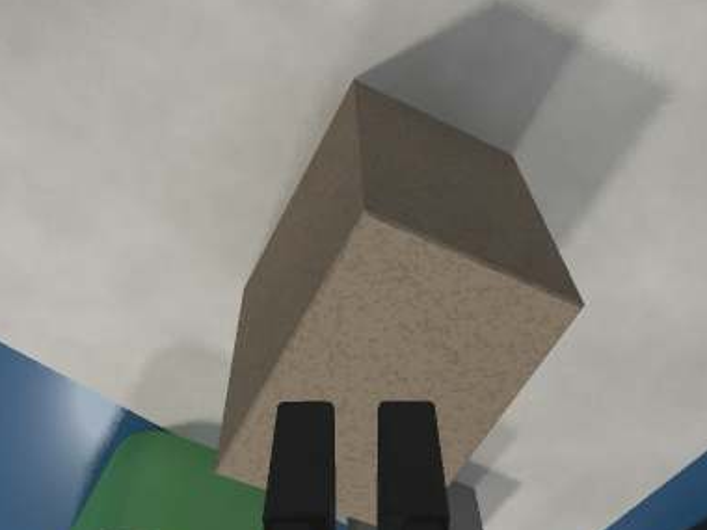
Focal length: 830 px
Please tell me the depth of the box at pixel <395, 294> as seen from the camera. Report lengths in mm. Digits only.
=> 195
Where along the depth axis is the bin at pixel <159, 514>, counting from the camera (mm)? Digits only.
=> 302
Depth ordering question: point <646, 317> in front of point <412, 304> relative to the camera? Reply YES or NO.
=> NO.
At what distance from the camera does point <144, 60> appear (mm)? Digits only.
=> 256
